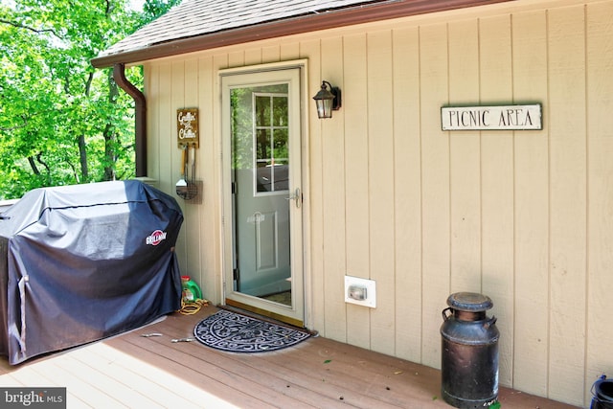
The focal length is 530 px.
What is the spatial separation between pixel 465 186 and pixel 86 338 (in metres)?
2.89

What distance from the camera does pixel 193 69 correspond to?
4918 mm

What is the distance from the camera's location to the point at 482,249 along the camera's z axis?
3.21 metres

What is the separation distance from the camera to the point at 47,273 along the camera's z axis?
3658 mm

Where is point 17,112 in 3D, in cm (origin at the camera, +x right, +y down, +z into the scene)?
(-565, -180, 1040)

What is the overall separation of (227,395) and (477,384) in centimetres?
142

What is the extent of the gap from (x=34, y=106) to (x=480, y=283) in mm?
9919

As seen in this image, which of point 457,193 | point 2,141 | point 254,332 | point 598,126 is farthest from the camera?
point 2,141

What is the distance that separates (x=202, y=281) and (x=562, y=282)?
3176 millimetres

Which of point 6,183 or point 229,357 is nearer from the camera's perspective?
point 229,357

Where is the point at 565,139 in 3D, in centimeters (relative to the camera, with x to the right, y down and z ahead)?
(140, -35, 287)

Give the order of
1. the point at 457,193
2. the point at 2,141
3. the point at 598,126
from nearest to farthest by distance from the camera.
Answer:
1. the point at 598,126
2. the point at 457,193
3. the point at 2,141

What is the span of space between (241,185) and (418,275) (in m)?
1.87

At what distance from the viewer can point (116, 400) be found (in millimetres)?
3049

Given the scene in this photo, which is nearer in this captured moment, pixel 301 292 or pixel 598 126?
pixel 598 126

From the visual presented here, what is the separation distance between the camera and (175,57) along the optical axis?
5016 mm

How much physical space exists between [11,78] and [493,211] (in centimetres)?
1054

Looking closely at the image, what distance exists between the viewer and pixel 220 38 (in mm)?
4027

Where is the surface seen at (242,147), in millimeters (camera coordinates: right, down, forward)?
(-553, -491, 4613)

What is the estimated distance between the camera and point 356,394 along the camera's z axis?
3.12 metres

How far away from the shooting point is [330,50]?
3.85m

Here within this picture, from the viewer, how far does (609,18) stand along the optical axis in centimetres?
271
